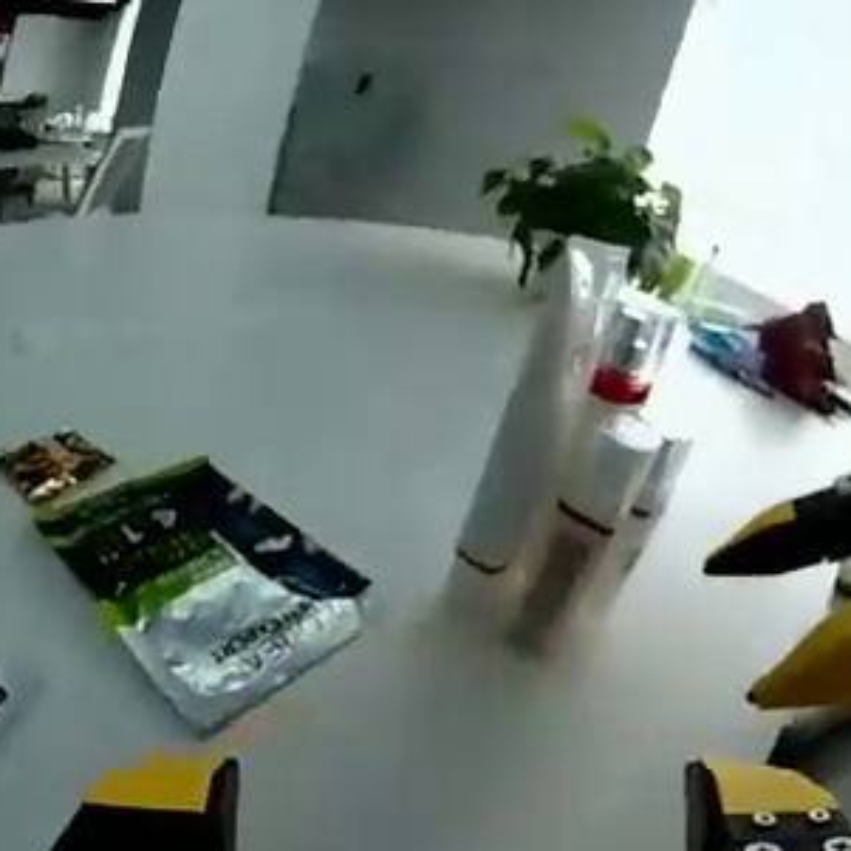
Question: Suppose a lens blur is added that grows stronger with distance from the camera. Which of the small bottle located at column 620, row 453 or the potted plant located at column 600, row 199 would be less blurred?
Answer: the small bottle

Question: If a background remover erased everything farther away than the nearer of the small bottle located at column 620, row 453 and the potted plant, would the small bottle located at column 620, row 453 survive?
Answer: yes

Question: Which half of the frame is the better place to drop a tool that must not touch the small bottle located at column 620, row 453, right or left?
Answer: left

